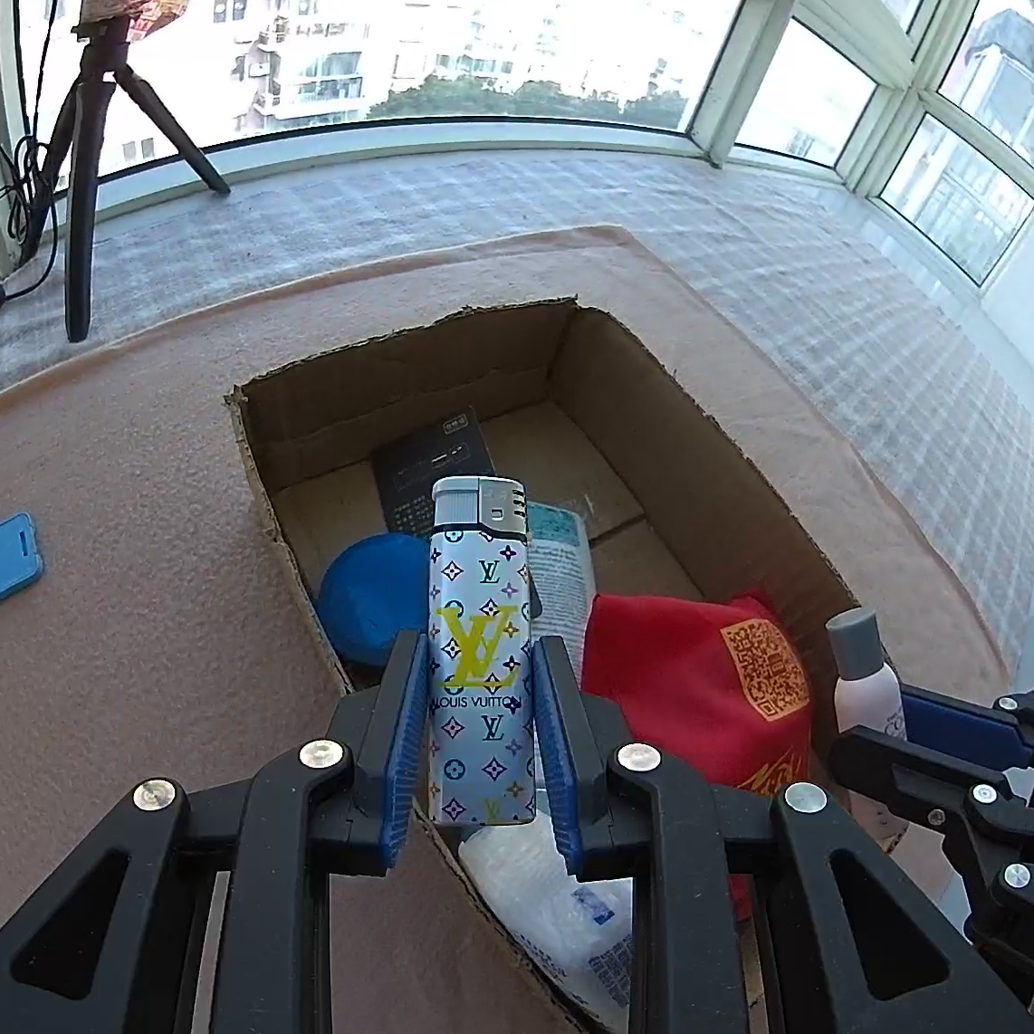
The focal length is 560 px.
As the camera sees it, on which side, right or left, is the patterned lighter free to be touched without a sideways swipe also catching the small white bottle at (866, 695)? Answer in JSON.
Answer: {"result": "left"}
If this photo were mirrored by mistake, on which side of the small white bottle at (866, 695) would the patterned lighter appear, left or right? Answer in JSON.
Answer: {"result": "right"}
